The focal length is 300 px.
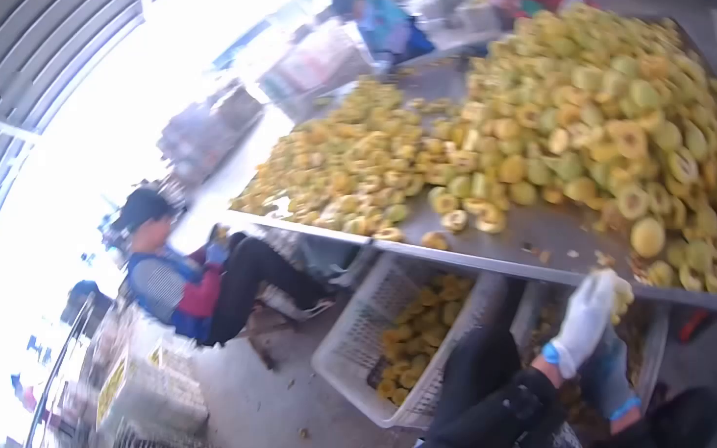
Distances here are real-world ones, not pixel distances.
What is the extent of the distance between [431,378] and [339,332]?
13.07 inches

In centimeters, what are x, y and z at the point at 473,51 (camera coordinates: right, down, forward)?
(55.3, -79.0, 116.1)

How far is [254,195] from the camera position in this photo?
1.478 metres

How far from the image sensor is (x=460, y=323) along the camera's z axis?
0.674 meters

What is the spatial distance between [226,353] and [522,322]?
5.308 ft

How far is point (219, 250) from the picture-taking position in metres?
1.198

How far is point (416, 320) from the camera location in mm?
964

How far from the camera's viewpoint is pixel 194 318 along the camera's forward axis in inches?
38.53

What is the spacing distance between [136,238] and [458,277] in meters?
1.191

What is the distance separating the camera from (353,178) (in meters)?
0.995

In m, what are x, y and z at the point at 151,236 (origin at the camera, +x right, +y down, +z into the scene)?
(-0.749, 0.050, 0.911)

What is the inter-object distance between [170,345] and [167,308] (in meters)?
1.538

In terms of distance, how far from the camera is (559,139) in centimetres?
51.7

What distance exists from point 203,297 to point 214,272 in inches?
5.49

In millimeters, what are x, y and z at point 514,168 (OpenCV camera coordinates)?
(338, -116, 580)

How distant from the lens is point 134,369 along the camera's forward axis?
1143 mm

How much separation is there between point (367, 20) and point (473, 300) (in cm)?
162.0

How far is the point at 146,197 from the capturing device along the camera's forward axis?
2.784 feet
